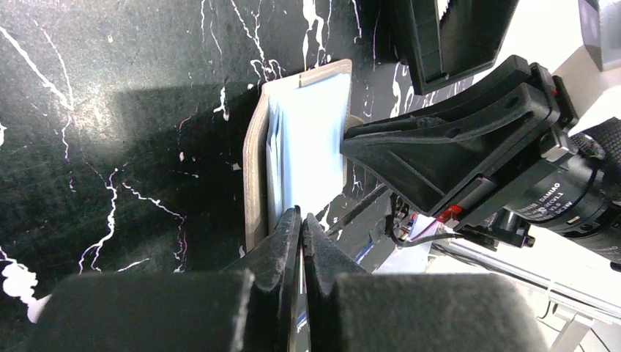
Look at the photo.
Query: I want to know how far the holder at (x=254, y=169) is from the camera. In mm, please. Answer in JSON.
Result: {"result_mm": 171}
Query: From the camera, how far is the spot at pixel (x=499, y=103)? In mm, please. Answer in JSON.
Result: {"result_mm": 173}
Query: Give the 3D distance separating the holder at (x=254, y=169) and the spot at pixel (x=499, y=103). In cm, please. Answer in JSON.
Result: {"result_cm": 13.9}
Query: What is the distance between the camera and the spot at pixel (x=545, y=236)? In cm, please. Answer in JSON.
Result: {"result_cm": 64.9}
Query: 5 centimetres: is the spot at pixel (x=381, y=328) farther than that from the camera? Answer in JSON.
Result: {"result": false}
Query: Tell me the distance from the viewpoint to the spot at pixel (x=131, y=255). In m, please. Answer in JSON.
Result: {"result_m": 0.136}
